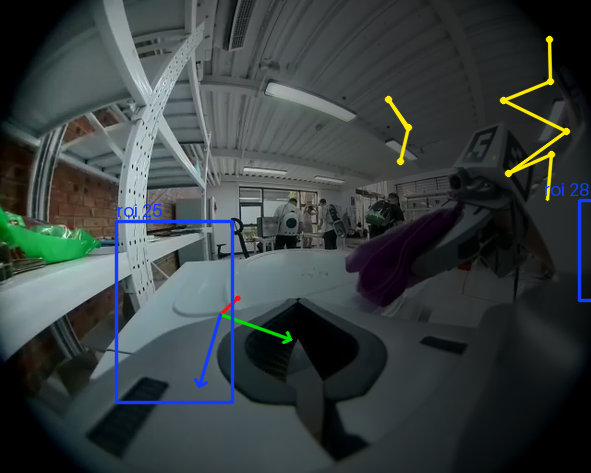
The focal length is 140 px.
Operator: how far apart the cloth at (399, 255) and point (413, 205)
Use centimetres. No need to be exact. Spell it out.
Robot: Five hundred fourteen centimetres.
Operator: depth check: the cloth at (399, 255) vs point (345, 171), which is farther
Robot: Point (345, 171).
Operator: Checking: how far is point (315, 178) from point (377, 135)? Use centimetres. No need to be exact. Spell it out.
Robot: Two hundred forty-one centimetres.
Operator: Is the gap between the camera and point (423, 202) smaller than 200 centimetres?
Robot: No.
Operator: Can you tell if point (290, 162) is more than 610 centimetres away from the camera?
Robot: No.
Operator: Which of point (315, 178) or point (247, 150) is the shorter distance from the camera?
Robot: Point (247, 150).
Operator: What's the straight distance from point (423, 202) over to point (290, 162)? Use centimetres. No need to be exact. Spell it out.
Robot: Four hundred twenty-six centimetres.
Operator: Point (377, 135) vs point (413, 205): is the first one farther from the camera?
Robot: No.
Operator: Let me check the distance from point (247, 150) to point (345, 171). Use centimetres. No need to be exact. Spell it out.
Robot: Three hundred one centimetres.
